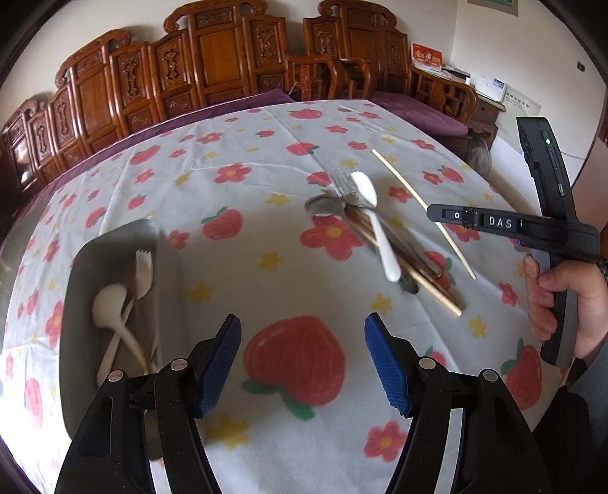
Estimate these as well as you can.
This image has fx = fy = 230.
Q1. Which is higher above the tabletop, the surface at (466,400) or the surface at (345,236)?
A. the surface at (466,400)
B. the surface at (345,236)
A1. A

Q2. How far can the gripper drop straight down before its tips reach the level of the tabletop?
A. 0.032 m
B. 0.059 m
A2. B

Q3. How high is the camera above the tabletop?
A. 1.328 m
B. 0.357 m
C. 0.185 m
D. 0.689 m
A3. C

